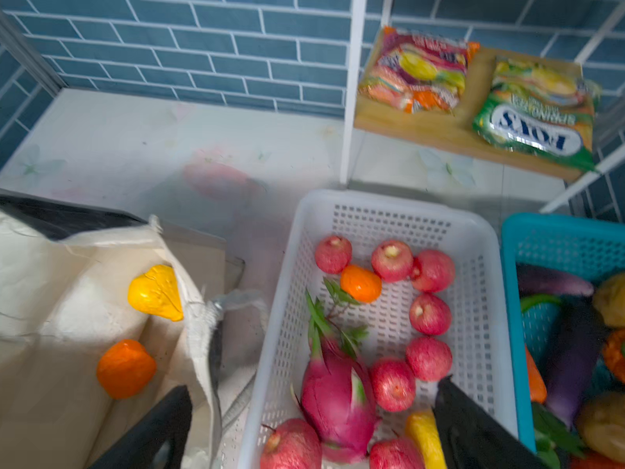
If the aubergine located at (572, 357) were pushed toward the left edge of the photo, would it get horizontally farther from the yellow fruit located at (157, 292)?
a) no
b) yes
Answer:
a
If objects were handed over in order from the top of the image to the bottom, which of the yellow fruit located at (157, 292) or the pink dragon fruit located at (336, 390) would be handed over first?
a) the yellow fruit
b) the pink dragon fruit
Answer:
a
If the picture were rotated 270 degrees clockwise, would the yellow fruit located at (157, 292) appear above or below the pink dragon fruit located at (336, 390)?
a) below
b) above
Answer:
a
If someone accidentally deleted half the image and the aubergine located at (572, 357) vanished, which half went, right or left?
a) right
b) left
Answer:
a
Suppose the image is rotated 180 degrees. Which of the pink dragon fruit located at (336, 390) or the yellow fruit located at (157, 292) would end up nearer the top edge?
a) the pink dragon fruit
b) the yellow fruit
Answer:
a
